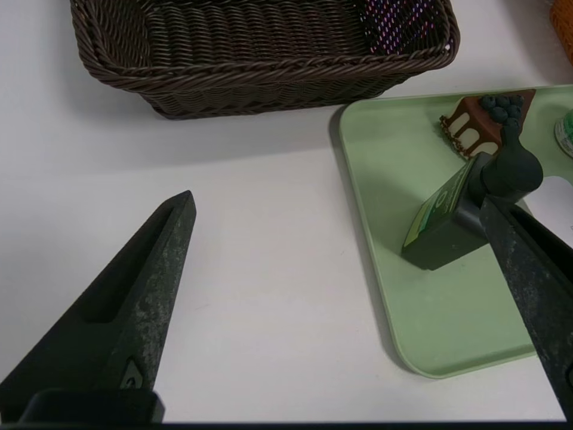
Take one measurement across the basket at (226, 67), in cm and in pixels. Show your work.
True size ≈ 28.1 cm
Edge pixels: (81, 59), (453, 59)
Size in pixels = 453 - 81 = 372 px
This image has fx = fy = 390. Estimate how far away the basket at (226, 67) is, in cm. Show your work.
Depth = focal length * true size / size in pixels = 390 * 28.1 / 372 = 29.5 cm
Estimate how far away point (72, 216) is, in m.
0.32
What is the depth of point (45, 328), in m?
0.29
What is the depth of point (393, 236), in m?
0.35
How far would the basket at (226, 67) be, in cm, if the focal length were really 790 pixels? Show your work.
Depth = focal length * true size / size in pixels = 790 * 28.1 / 372 = 59.7 cm
